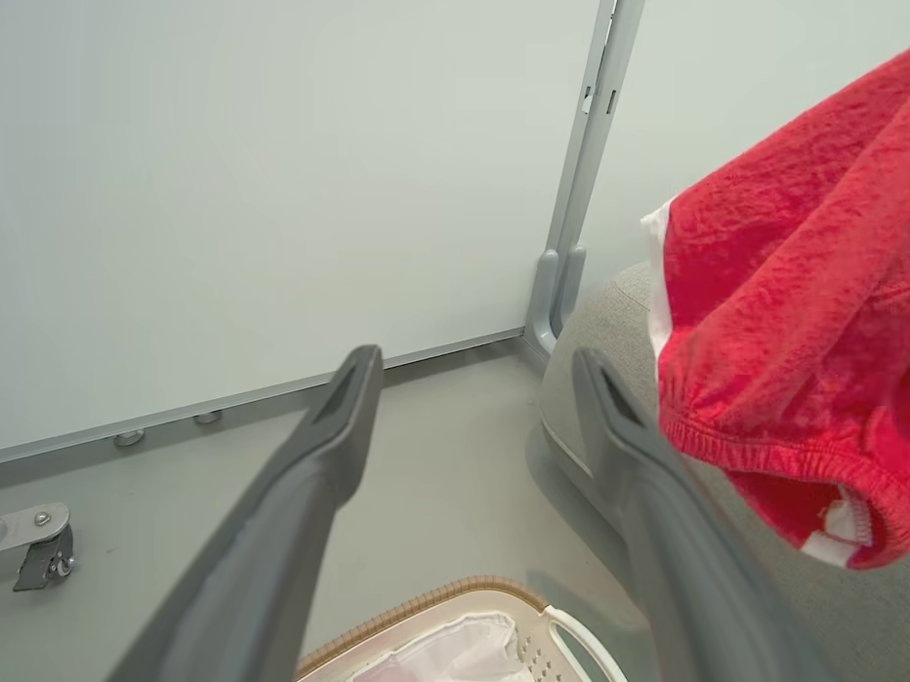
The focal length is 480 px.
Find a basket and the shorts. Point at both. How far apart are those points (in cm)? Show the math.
Basket: at (443, 600), depth ≈ 40.6 cm
Shorts: at (844, 273), depth ≈ 20.2 cm
Difference across the image ≈ 31.4 cm
Depth difference = 40.6 - 20.2 = 20.4 cm
Straight-line distance = √(difference across the image² + depth difference²) = √(31.4² + 20.4²) = 37.4 cm
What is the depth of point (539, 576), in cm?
58.8
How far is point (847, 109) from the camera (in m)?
0.214
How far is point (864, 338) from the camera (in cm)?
20.2
